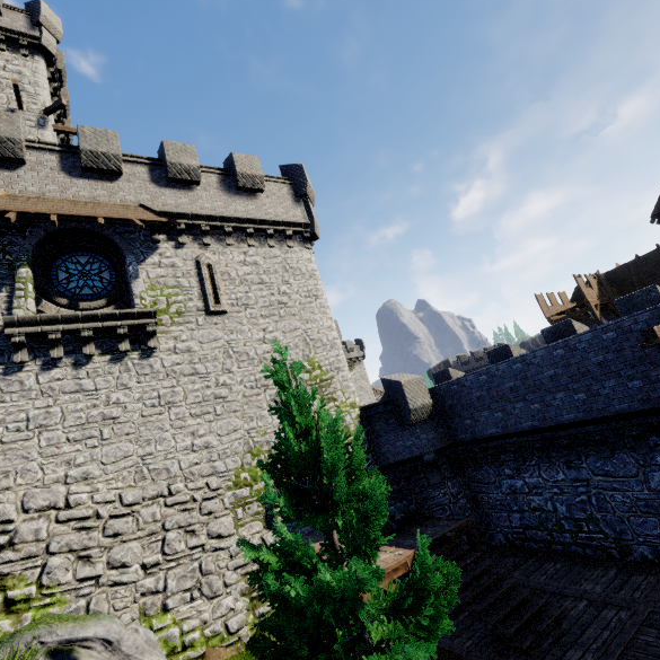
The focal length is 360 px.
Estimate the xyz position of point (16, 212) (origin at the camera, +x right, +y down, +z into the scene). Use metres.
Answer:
(-9.81, -3.66, 11.06)

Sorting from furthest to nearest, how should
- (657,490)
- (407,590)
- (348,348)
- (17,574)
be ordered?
(348,348) > (657,490) > (17,574) > (407,590)

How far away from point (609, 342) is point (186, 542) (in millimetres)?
13913

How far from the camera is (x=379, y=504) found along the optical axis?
5107mm

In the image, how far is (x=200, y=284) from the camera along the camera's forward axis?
14.4 metres

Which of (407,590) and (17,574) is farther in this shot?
(17,574)

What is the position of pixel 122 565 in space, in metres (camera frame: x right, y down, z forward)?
(-5.58, 6.33, 9.43)

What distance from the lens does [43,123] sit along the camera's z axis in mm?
19514

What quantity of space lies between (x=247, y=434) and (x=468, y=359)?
2228 inches

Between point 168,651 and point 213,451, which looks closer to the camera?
point 168,651

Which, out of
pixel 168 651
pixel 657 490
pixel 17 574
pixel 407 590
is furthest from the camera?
pixel 657 490

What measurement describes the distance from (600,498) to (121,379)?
636 inches

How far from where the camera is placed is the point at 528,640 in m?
8.79

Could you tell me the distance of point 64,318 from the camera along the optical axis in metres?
11.1

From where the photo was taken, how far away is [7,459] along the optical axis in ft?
31.4

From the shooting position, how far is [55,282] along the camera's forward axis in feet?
41.4

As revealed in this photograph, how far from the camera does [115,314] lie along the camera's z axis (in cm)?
1187

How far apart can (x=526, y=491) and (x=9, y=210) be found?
20239 mm

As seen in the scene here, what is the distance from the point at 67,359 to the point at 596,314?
3199 centimetres

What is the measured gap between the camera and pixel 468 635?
998 centimetres

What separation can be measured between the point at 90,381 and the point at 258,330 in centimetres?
615

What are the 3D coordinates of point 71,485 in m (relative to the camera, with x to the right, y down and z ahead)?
(-7.35, 4.43, 9.99)

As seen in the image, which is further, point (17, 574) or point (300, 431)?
point (17, 574)
